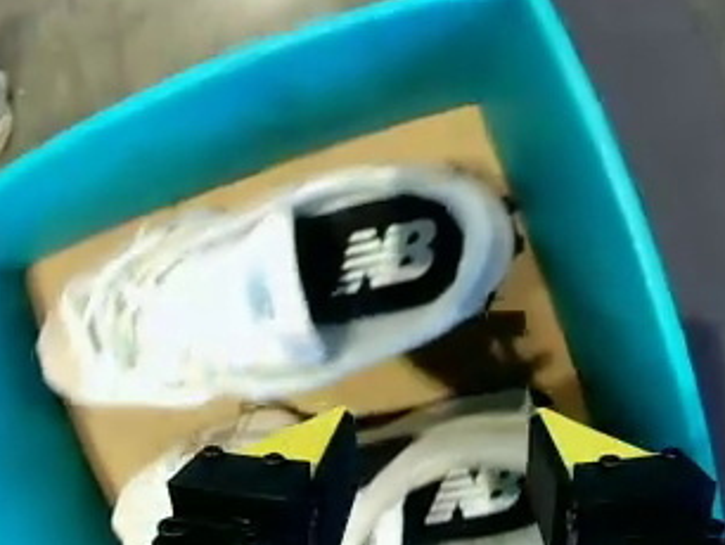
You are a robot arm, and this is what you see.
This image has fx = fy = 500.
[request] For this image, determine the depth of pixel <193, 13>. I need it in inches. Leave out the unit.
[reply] 44.2
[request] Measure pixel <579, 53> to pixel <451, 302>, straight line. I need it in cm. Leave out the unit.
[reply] 22.3
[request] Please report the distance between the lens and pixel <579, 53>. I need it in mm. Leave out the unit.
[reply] 300
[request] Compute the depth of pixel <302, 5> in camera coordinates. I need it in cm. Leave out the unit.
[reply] 110.7
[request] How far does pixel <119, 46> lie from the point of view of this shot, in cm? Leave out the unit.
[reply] 113.3
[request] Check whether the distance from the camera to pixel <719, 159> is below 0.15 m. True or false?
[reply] False.
